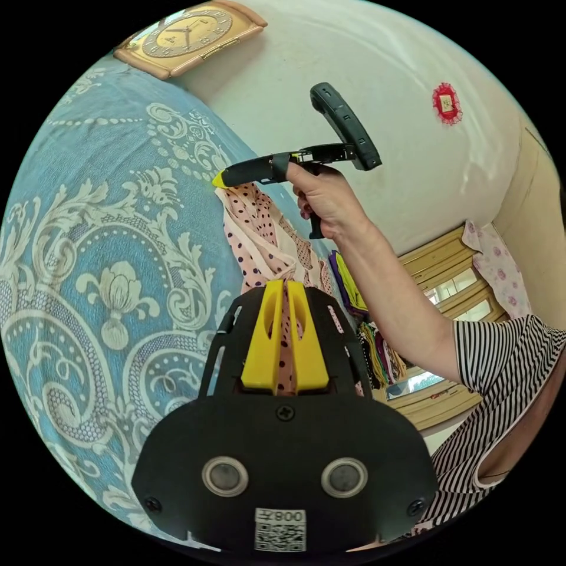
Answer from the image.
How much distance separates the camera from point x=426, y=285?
149.0 centimetres, roughly.
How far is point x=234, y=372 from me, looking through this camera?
Estimated at 6.4 centimetres.
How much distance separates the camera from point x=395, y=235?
139.1 centimetres or so.
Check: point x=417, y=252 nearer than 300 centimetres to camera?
yes
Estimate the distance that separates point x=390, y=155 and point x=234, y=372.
Approximately 117.5 centimetres.
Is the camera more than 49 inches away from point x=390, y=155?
no
